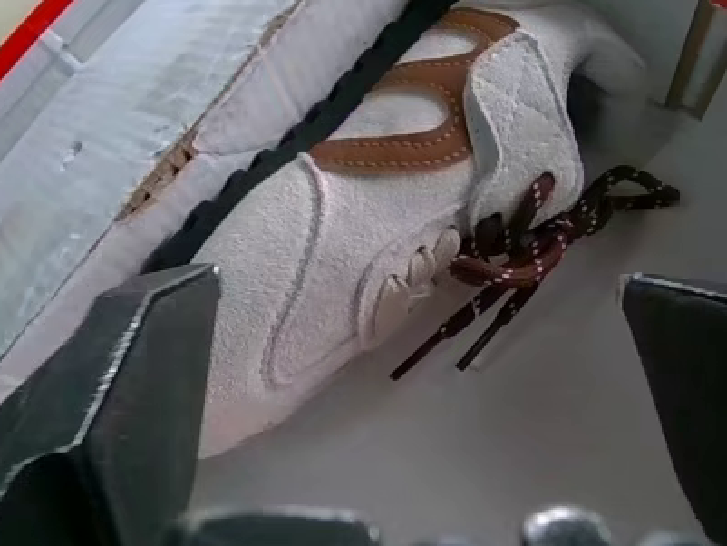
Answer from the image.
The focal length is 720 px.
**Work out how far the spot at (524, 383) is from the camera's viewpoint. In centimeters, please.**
19.5 centimetres.

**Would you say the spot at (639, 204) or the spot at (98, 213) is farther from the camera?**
The more distant is the spot at (639, 204).

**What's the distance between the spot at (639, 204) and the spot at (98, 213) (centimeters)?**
Straight line: 14.3 centimetres.

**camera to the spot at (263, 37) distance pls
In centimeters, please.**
Depth: 16.3 centimetres.

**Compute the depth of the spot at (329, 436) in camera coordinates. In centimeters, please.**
20.2 centimetres.

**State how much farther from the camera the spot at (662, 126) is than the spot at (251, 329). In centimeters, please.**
5.4 centimetres farther.

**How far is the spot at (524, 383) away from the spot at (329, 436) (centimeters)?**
About 5.6 centimetres.

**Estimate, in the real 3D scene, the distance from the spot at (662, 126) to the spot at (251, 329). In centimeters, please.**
Roughly 13.7 centimetres in a straight line.

